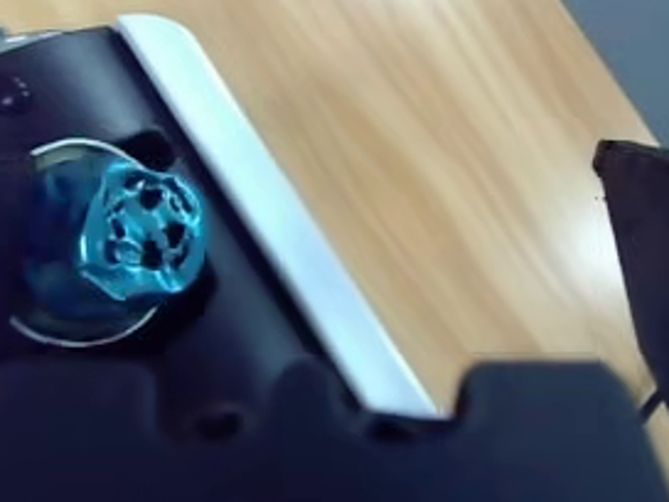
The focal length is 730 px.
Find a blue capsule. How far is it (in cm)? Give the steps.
Position in the image: (116, 237)
Opposite edges: (125, 299), (164, 172)
Apparent size = sqrt((164 - 125)^2 + (299 - 172)^2) = 133 px
Actual size: about 2.4 cm
Depth = focal length * actual size / apparent size = 730 * 2.4 / 133 = 13.2 cm
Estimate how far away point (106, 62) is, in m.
0.143
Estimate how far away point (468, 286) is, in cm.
40.3
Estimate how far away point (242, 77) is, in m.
0.396
